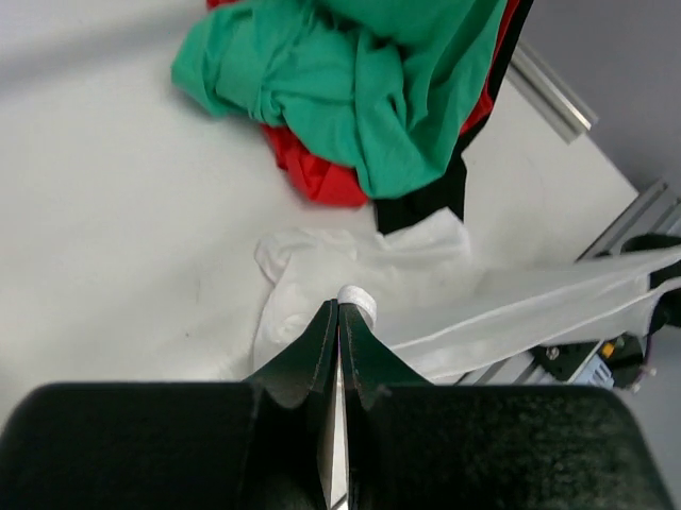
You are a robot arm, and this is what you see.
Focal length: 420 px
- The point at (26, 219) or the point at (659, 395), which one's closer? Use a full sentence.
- Comparing the point at (659, 395) and the point at (26, 219), the smaller distance from the camera belongs to the point at (26, 219).
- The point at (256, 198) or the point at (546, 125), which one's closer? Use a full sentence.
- Comparing the point at (546, 125) and the point at (256, 198), the smaller distance from the camera belongs to the point at (256, 198).
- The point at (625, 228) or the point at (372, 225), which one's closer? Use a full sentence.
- Comparing the point at (372, 225) and the point at (625, 228), the smaller distance from the camera belongs to the point at (372, 225).
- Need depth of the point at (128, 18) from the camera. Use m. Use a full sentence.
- The point at (128, 18) has a depth from the camera of 0.483 metres.
